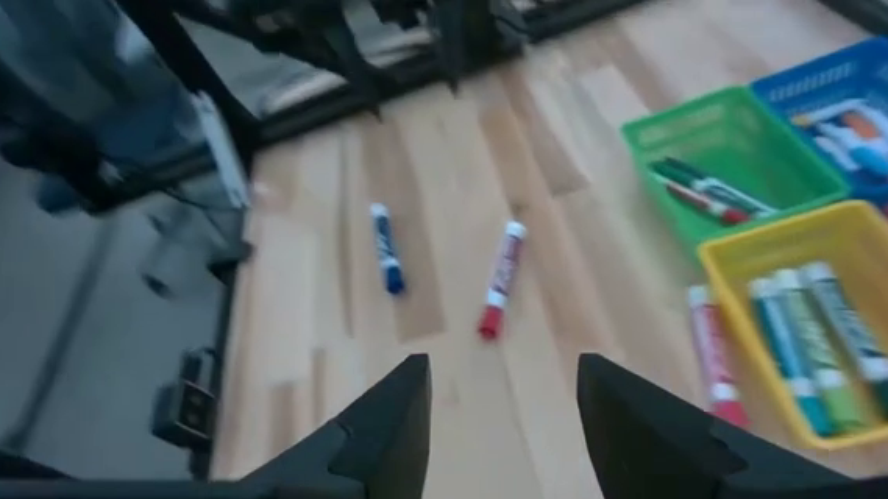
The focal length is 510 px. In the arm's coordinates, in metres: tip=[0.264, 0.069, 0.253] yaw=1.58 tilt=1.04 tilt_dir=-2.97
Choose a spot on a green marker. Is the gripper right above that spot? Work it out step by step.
Green marker: at (840, 399)
Where the gripper would land: below the picture
Gap right in the picture ≈ 0.165 m
Gap up in the picture ≈ 0.079 m
Picture right, in the arm's axes = (cos(yaw), sin(yaw)) = (cos(1.58), sin(1.58)) = (-0.009, 1.000)
Picture up, in the arm's axes = (-sin(yaw), cos(yaw)) = (-1.000, -0.009)
Move = gap right · picture right + gap up · picture up = 0.165 · (-0.009, 1.000) + 0.079 · (-1.000, -0.009) = (-0.080, 0.164) m
New position = tip + move = (0.264, 0.069) + (-0.080, 0.164) = (0.184, 0.233) m
Distance to move = √((-0.080)² + 0.164²) = 0.182 m
Lined up (within 0.02 m)? 0.182 ≥ 0.02, so no
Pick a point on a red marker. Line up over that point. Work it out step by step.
Red marker: at (514, 236)
Where the gripper would land: below the picture
Gap right in the picture ≈ -0.027 m
Gap up in the picture ≈ 0.271 m
Picture right, in the arm's axes = (cos(yaw), sin(yaw)) = (cos(1.58), sin(1.58)) = (-0.009, 1.000)
Picture up, in the arm's axes = (-sin(yaw), cos(yaw)) = (-1.000, -0.009)
Move = gap right · picture right + gap up · picture up = -0.027 · (-0.009, 1.000) + 0.271 · (-1.000, -0.009) = (-0.271, -0.029) m
New position = tip + move = (0.264, 0.069) + (-0.271, -0.029) = (-0.007, 0.040) m
Distance to move = √((-0.271)² + (-0.029)²) = 0.273 m
Lined up already (within 0.02 m)? 0.273 ≥ 0.02, so no
